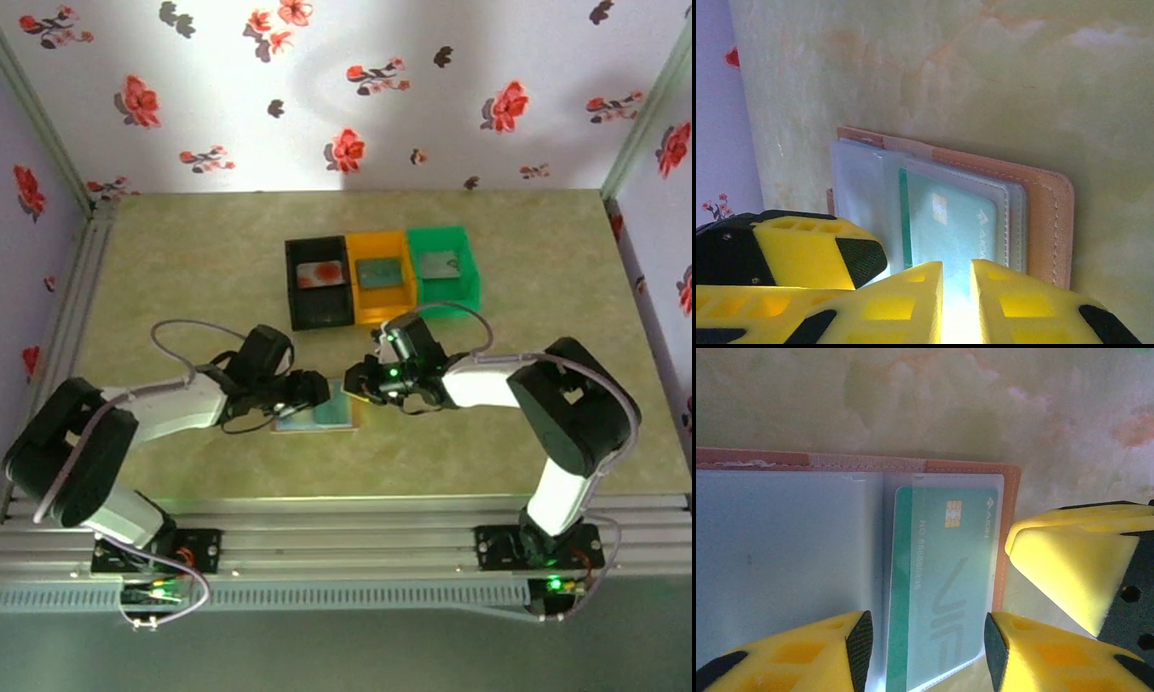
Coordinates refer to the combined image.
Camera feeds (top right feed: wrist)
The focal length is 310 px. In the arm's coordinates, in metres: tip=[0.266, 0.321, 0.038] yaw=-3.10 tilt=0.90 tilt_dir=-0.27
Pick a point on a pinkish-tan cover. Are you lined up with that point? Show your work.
Pinkish-tan cover: pixel (1047, 217)
Going straight down, the gripper lands at: (986, 260)
Offset right in the image ≈ 0.017 m
Offset up in the image ≈ 0.017 m
Image right, in the arm's axes = (cos(yaw), sin(yaw)) = (cos(-3.10), sin(-3.10)) = (-0.999, -0.042)
Image up, in the arm's axes = (-sin(yaw), cos(yaw)) = (0.042, -0.999)
Move = offset right · image right + offset up · image up = 0.017 · (-0.999, -0.042) + 0.017 · (0.042, -0.999) = (-0.016, -0.018) m
New position = tip + move = (0.266, 0.321) + (-0.016, -0.018) = (0.250, 0.303) m
Length of the move = √((-0.016)² + (-0.018)²) = 0.024 m
Lined up (within 0.02 m)? 0.024 ≥ 0.02, so no
